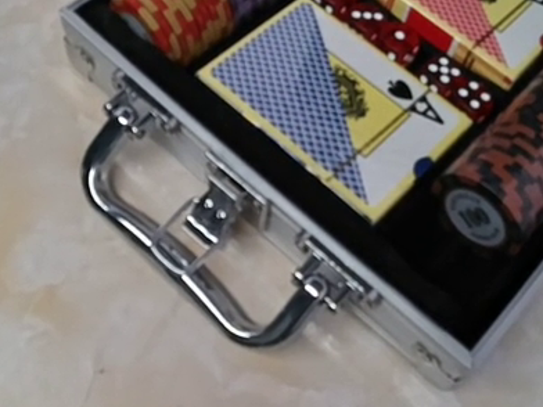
Prompt: camera to the point at (452, 75) distance pls
(Unit: millimetres) Roughly is fine.
Response: 289 mm

Prompt: How far apart, point to point, are the point at (128, 129) and the point at (452, 75)? (Unit: millimetres) Roughly is fine.
Response: 135 mm

Prompt: What's the camera's distance to the point at (107, 231)? (Unit: millimetres) Roughly is fine.
Response: 261 mm

Prompt: Estimate how far from the lens the point at (539, 274) is. (Unit: millimetres) Roughly is fine.
Response: 235 mm

Prompt: the camera and the point at (342, 50) more than 100 mm apart? Write 1 for yes and 0 for no.
Response: 1

Prompt: In this picture, how far from the camera is the point at (128, 129)? (Unit: millimetres) Roughly is fine.
Response: 254 mm

Prompt: Looking at this photo, what's the depth of the point at (359, 262)? (Unit: millimetres) Roughly is fine.
Response: 231 mm

Prompt: How much distance separates the camera from the point at (248, 344)? (Unit: millimetres) Roughly is fine.
Response: 237 mm

